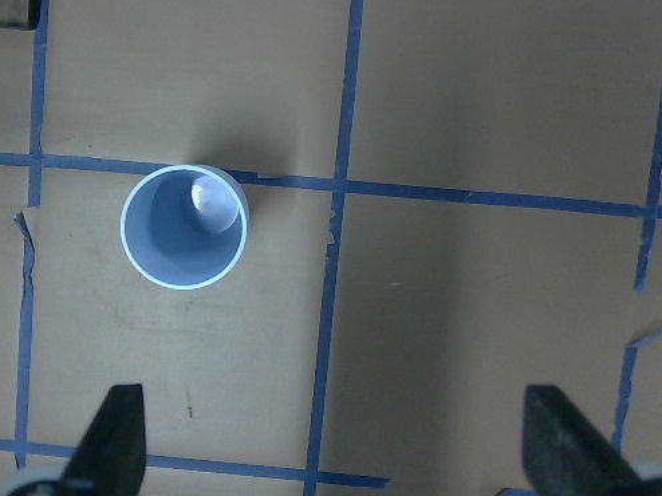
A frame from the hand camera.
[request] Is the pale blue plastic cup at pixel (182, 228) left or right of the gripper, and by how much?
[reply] 9.0 cm left.
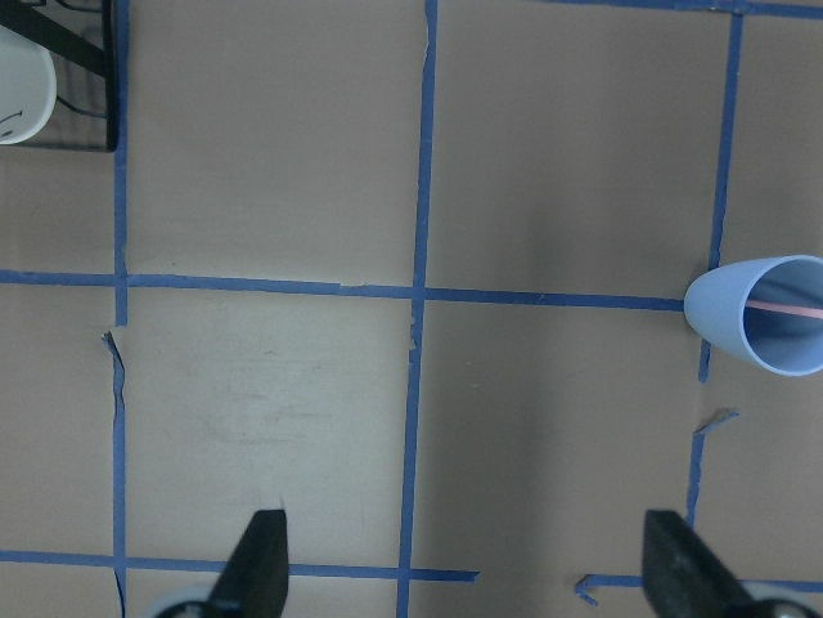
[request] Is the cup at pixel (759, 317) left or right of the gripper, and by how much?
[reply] 26.2 cm right.
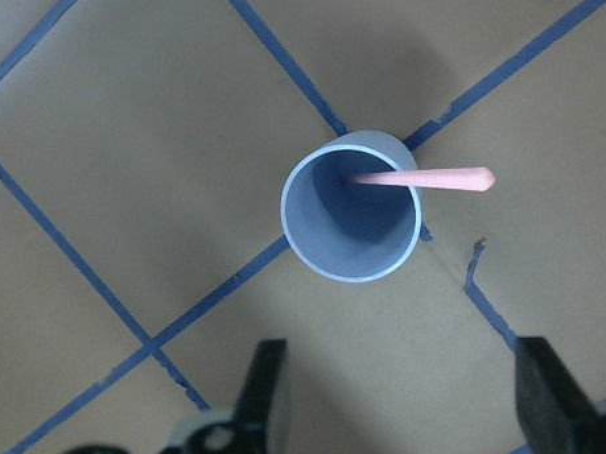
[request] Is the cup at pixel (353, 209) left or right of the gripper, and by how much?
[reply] 1.4 cm left.
